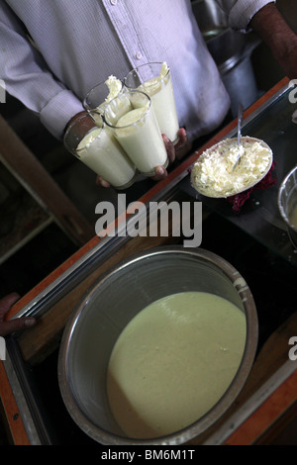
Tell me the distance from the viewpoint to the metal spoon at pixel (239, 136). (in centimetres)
I'd say 98.8cm.
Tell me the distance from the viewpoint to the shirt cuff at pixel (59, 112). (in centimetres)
I'd say 114.4cm.
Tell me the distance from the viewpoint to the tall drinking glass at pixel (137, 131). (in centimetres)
I'd say 90.3cm.
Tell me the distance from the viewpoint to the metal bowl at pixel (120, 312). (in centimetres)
I'd say 98.8cm.
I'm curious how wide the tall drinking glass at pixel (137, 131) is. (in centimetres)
Probably around 7.3cm.
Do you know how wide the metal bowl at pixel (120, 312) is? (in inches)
About 14.4in, judging by the image.
